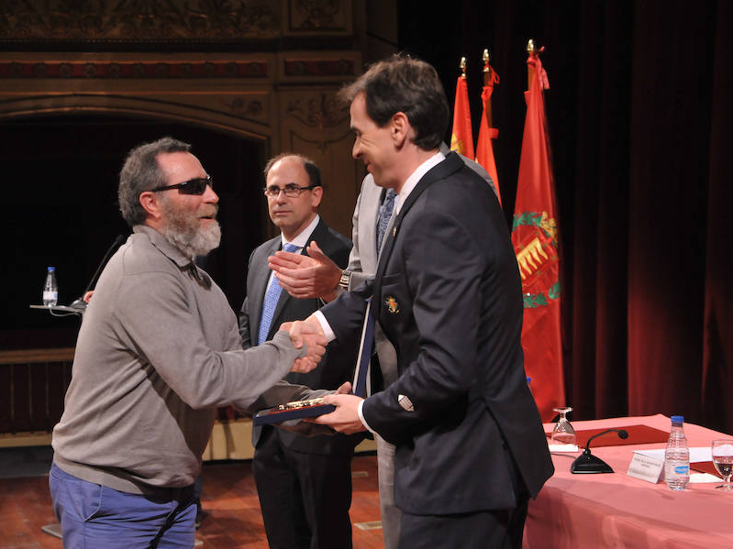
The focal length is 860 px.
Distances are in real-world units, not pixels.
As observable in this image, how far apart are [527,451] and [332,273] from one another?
1.05 meters

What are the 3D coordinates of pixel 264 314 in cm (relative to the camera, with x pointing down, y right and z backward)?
(15, -37, -310)

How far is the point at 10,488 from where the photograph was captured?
227 inches

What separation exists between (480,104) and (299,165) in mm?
3205

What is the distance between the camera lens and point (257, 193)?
7.61m

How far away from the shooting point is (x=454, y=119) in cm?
489

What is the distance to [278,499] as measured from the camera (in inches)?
114

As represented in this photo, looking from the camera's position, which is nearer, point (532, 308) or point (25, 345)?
point (532, 308)

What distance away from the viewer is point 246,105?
6.59m

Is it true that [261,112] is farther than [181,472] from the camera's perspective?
Yes

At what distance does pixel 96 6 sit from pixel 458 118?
3102 mm

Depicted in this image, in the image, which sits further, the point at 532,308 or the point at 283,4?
the point at 283,4

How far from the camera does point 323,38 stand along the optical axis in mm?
6492

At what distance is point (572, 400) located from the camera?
16.4ft

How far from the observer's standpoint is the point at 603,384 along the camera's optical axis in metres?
4.69

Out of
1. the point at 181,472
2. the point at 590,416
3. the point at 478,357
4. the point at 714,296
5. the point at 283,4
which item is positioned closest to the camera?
the point at 478,357

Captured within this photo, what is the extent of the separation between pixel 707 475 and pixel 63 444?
1633mm

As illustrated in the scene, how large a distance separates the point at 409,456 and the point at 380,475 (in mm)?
317

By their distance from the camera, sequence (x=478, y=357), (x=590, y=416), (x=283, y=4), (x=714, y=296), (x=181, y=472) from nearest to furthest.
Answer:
(x=478, y=357)
(x=181, y=472)
(x=714, y=296)
(x=590, y=416)
(x=283, y=4)

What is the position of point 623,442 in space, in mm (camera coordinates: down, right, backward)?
(520, 796, -2663)

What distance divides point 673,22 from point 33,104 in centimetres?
450

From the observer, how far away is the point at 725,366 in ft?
12.5

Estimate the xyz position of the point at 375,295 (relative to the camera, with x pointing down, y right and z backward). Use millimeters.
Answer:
(44, 19, -1789)
